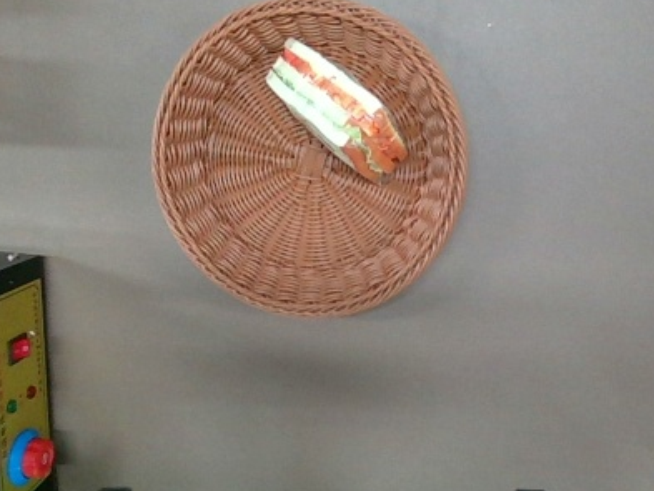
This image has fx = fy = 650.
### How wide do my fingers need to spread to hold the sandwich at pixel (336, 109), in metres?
It's about 0.054 m across.

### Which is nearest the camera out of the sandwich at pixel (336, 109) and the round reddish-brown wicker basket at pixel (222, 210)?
The sandwich is closer.

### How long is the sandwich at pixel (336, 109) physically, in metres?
It's about 0.146 m long.

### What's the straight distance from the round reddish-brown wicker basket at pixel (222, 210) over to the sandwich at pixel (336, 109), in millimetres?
~190 mm

